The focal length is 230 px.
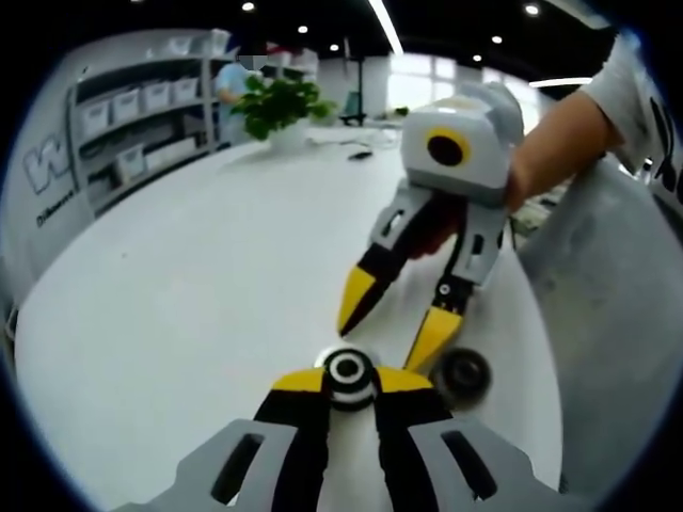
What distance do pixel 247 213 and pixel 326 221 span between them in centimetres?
13.4

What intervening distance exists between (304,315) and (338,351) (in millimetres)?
55

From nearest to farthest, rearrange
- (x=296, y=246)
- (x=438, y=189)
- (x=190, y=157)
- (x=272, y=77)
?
1. (x=438, y=189)
2. (x=296, y=246)
3. (x=190, y=157)
4. (x=272, y=77)

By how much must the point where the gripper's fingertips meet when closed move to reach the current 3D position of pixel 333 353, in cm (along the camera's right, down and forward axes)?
(-1.1, -0.3, 1.5)

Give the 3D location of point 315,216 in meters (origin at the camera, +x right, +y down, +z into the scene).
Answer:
(-0.044, -0.065, 0.314)

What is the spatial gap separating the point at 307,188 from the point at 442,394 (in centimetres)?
39.5

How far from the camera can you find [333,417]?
11.3cm

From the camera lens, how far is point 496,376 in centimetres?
12.5

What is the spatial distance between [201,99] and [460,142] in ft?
8.05

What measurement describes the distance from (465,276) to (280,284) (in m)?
0.16

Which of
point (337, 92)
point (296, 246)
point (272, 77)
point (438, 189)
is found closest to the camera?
point (438, 189)

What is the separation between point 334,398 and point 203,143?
2869 mm

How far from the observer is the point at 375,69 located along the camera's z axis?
3335 mm

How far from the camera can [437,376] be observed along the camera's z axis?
0.384 ft

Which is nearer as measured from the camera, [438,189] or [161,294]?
[438,189]

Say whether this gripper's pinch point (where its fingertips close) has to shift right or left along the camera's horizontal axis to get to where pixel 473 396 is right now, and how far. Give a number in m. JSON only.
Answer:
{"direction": "right", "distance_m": 0.072}

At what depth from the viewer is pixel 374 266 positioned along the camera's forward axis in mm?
154

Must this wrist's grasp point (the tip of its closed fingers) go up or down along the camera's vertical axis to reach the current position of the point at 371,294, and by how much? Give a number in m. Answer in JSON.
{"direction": "up", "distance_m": 0.036}

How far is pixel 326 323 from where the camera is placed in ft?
0.56

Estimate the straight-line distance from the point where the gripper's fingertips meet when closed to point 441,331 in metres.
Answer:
0.06

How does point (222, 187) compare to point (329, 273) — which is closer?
point (329, 273)

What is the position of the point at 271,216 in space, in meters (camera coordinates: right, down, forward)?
(-0.111, -0.068, 0.319)

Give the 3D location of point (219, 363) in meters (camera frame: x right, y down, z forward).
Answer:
(-0.094, 0.075, 0.136)

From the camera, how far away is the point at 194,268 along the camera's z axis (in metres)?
0.22

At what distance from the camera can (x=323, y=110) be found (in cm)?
63.2

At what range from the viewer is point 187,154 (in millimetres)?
1712
